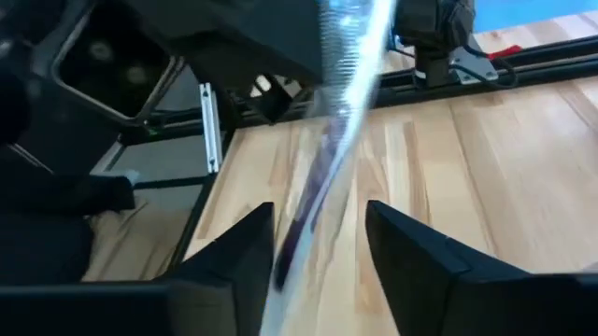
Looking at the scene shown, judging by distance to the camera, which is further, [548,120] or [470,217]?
[548,120]

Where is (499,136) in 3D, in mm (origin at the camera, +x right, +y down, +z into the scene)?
(266, -37, 396)

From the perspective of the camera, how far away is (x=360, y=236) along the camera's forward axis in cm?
35.9

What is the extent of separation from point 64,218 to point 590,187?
0.927 meters

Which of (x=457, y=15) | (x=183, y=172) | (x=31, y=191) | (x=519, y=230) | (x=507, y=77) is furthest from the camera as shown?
(x=31, y=191)

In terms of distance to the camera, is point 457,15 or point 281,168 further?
point 281,168

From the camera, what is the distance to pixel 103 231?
0.713 m

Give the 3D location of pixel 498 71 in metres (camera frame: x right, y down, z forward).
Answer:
(0.309, -0.144, 0.461)

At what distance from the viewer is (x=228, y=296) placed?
53mm

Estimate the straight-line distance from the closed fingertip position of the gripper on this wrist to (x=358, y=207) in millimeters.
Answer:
289

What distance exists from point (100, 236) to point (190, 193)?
36.5 cm

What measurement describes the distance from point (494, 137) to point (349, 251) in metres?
0.246

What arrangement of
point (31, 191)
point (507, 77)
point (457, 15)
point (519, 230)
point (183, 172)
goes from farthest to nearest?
1. point (31, 191)
2. point (183, 172)
3. point (507, 77)
4. point (457, 15)
5. point (519, 230)

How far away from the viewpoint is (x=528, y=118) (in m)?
0.401

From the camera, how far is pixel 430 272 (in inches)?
2.65

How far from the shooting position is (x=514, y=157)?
14.56 inches

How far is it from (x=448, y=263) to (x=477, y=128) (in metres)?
0.421

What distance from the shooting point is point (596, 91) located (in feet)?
1.307

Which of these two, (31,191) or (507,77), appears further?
(31,191)

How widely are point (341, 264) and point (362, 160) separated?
0.528 ft

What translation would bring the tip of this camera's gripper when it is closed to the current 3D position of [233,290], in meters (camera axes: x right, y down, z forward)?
(-0.023, 0.005, -0.053)

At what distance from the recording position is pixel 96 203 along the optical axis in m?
0.748

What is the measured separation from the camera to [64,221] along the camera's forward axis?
68.3 centimetres

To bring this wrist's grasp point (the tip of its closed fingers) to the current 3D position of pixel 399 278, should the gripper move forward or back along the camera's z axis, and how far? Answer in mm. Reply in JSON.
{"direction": "back", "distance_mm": 27}

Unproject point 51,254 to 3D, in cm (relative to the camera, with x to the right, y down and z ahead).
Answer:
(-50.6, 18.4, 61.8)

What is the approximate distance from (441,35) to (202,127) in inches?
17.55

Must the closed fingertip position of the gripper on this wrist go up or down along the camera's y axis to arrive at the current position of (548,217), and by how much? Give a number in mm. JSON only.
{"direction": "down", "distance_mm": 36}
